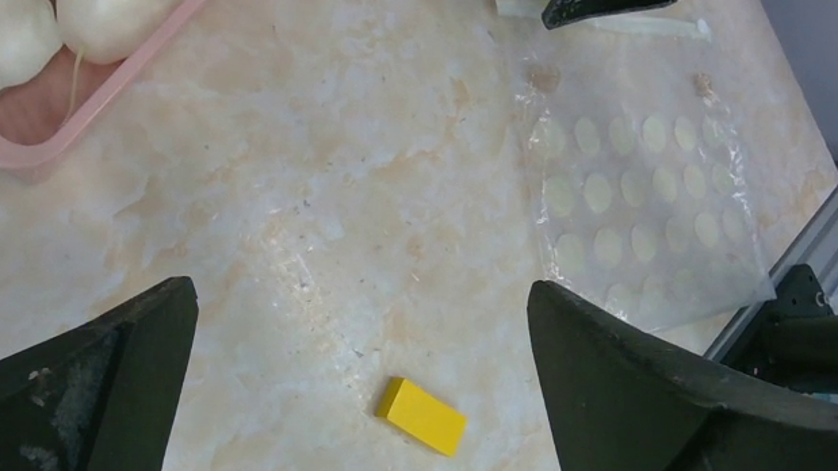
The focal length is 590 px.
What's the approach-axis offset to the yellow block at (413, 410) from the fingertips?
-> 2 inches.
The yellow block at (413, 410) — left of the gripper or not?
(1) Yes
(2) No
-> 2
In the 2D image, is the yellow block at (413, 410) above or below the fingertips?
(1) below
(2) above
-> 1
